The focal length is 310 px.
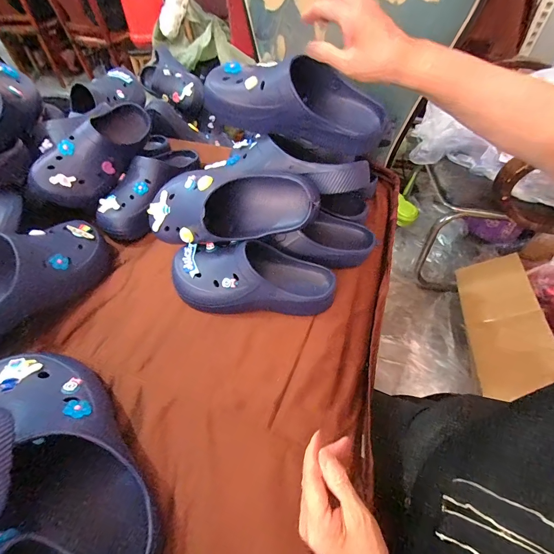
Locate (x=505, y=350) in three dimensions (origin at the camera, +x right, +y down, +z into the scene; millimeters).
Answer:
(608, 195, 826)

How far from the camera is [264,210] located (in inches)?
18.30

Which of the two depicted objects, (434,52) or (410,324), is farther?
(410,324)

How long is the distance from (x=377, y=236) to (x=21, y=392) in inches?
21.94

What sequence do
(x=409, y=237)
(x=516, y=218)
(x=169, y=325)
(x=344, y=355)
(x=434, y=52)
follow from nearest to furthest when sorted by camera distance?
(x=434, y=52) → (x=344, y=355) → (x=169, y=325) → (x=516, y=218) → (x=409, y=237)

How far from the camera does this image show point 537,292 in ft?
2.976

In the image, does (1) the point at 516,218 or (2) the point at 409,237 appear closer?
(1) the point at 516,218

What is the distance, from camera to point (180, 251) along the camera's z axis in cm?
50.8

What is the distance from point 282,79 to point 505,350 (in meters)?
0.860

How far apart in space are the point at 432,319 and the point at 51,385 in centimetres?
120.5

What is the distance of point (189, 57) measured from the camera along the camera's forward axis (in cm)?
121.3

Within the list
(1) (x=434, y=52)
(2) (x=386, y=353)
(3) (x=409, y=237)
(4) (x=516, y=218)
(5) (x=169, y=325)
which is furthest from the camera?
(3) (x=409, y=237)

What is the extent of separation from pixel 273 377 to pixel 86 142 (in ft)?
1.720

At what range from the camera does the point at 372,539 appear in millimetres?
267

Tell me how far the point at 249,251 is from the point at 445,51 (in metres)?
0.350

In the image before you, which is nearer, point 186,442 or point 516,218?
point 186,442

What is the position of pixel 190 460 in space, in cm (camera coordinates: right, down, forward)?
(-10.2, 21.7, 36.7)

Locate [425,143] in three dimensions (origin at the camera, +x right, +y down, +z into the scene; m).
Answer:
(0.518, -0.466, 1.081)

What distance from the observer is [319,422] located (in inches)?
15.33

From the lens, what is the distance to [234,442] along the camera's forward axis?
37.9 cm

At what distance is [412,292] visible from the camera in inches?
50.75

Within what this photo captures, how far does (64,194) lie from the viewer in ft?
1.878

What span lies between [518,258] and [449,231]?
493 mm
